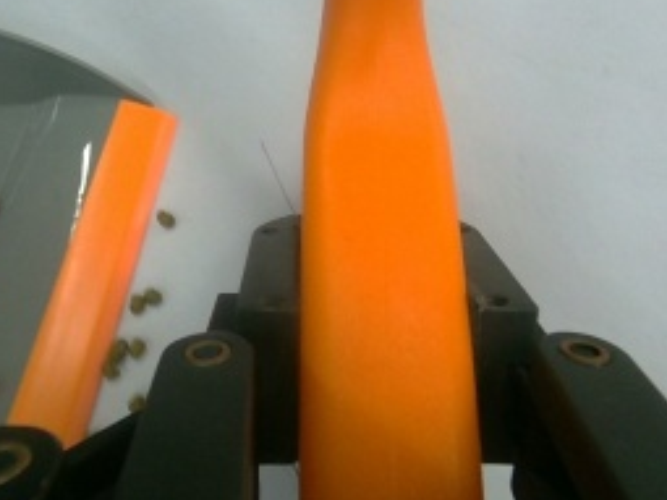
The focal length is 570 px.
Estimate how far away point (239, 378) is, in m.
0.07
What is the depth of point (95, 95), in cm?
17.2
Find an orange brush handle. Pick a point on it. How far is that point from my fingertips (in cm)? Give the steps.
Where the fingertips would meet: pixel (354, 273), depth ≈ 11.2 cm
Orange brush handle: pixel (58, 388), depth ≈ 13.7 cm
Ahead = object depth − fingertip depth = 13.7 − 11.2 = 2.5 cm
Right of the fingertips ≈ -7.0 cm
Down from the fingertips ≈ 3.0 cm
Straight-line distance = √(ahead² + right² + down²) = √(2.5² + (-7.0)² + 3.0²) = 8.0 cm
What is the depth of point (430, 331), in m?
0.08
